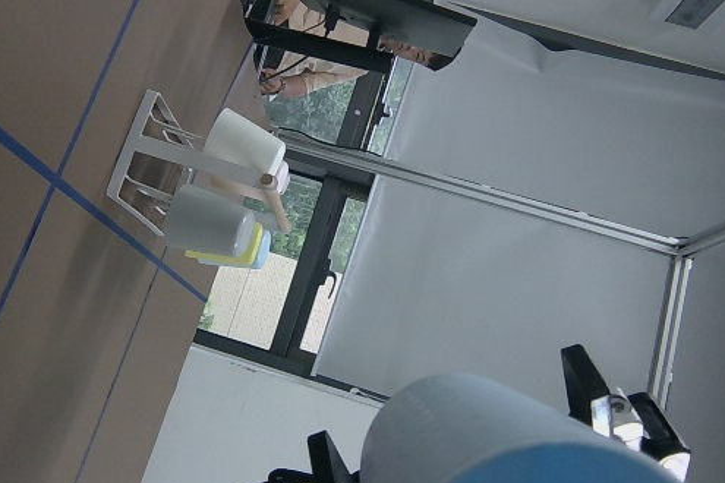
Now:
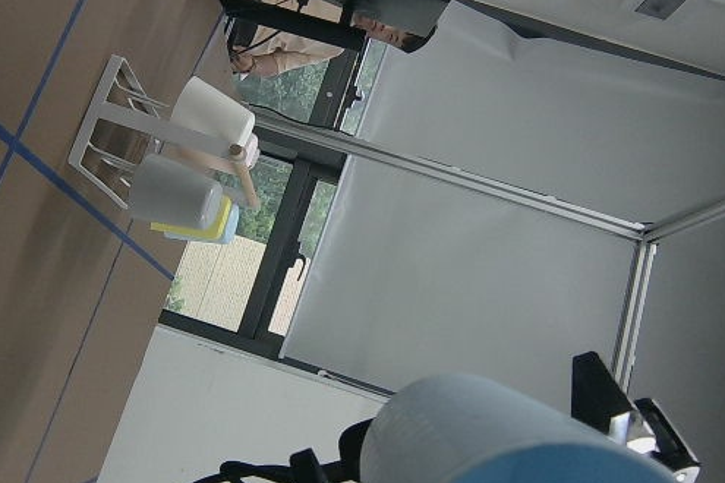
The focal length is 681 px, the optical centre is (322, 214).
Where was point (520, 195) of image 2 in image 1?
[551, 212]
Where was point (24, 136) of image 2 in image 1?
[65, 173]
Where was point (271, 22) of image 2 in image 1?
[299, 48]
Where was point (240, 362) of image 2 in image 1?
[273, 380]
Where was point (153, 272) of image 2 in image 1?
[187, 295]
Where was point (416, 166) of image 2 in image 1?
[445, 185]
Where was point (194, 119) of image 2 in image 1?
[226, 149]
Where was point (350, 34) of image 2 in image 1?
[377, 56]
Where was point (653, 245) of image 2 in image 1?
[689, 259]
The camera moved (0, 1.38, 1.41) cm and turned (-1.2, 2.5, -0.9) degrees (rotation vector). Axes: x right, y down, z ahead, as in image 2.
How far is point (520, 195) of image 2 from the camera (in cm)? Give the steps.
In image 1: (551, 212)
Lens distortion: small
Corrected for the turn = (551, 212) rotated by (1.2, -2.5, 0.9) degrees = (519, 201)
Disparity in y = 201 - 195 = 6 px, too small to triangulate
Depth by eye ≈ 141.7 cm
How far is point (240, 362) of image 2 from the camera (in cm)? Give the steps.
In image 1: (273, 380)
Lens distortion: small
Corrected for the turn = (273, 380) rotated by (1.2, -2.5, 0.9) degrees = (241, 365)
Disparity in y = 365 - 362 = 3 px, too small to triangulate
Depth by eye ≈ 236.3 cm
